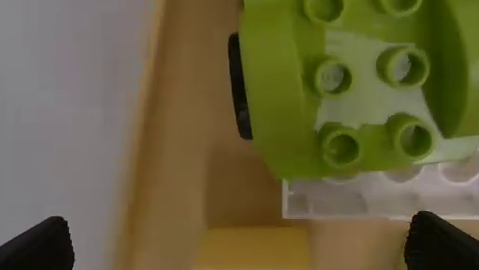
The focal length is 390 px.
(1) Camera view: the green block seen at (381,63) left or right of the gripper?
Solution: Right.
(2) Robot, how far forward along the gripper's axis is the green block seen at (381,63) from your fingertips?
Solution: About 0.019 meters.
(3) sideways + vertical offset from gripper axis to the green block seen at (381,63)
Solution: 0.035 meters to the right / 0.037 meters up.
